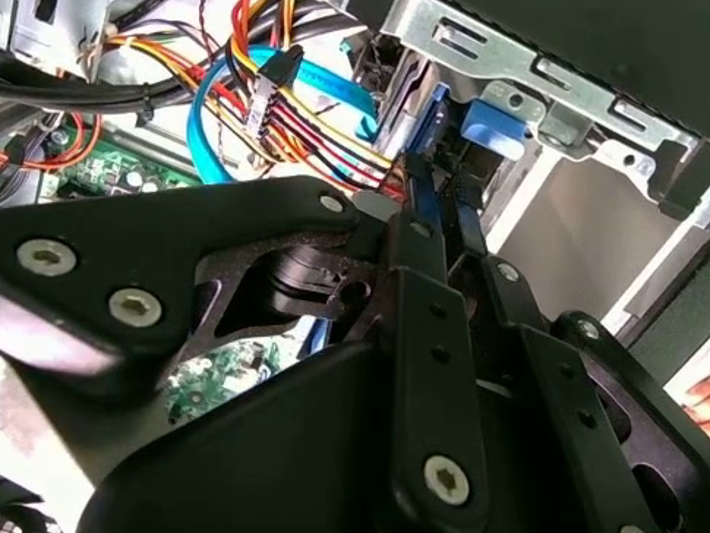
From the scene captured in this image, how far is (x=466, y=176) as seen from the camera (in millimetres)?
157

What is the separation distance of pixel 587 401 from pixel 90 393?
2.73 inches

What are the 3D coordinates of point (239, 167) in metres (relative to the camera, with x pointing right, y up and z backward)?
(-0.062, 0.054, -0.315)

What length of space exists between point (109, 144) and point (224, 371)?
16.0 cm

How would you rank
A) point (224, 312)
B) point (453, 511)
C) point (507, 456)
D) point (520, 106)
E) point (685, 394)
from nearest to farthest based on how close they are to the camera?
1. point (453, 511)
2. point (507, 456)
3. point (224, 312)
4. point (520, 106)
5. point (685, 394)

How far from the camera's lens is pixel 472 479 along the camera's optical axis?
6.6cm

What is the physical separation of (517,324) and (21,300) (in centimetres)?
7.8

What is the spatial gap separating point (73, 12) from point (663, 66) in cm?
22.1

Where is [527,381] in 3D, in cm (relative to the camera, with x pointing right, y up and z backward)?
(2.8, -1.8, -9.2)

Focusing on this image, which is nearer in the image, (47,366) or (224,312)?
(47,366)

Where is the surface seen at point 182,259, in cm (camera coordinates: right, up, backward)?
(-2.3, 0.1, -8.0)

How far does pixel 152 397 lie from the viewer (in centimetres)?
7.3

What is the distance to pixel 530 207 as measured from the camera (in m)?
0.310

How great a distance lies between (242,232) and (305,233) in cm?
1.4

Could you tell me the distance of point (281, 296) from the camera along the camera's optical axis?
0.111 metres

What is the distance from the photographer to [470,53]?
0.422 ft

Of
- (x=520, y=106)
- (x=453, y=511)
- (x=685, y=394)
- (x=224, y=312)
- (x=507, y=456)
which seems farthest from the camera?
(x=685, y=394)

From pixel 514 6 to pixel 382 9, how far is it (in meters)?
0.029

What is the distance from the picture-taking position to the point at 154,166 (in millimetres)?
315

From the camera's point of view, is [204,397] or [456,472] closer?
[456,472]

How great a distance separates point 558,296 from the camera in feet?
0.797

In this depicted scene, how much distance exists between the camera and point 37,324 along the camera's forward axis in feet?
0.217

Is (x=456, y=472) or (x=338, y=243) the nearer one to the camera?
(x=456, y=472)
